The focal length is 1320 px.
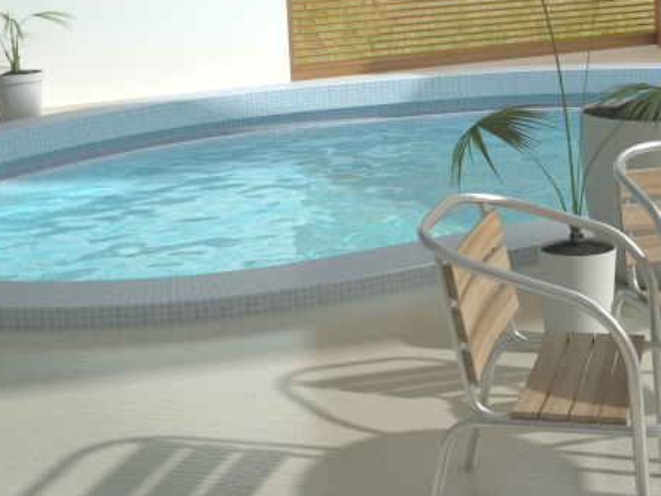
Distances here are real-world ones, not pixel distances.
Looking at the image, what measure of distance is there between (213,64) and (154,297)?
6568 millimetres

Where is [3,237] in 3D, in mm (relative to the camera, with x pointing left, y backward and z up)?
(1810, -7375, 61)

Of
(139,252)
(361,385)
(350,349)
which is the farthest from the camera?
(139,252)

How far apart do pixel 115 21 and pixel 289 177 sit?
2.87m

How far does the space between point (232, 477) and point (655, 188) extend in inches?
54.1

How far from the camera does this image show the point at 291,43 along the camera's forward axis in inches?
455

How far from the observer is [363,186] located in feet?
27.1

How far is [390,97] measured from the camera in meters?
10.9

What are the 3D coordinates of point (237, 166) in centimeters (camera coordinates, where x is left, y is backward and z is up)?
(65, -918, 57)

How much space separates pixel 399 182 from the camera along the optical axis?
8.33 meters

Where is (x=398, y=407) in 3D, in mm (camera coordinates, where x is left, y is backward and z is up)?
(-195, -3820, -456)

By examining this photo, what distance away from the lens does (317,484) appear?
333 cm

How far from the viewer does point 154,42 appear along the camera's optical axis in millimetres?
10858

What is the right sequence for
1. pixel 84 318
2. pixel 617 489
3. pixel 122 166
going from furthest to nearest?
pixel 122 166 → pixel 84 318 → pixel 617 489

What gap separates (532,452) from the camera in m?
3.46

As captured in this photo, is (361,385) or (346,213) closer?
(361,385)

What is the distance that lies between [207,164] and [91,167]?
0.84 meters

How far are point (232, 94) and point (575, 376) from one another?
7713 mm

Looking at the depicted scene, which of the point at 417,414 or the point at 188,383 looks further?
the point at 188,383

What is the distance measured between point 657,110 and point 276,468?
2.09 meters

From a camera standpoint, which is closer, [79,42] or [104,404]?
[104,404]

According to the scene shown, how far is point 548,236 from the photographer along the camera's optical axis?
5368 mm

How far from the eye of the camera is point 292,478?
3.38 metres
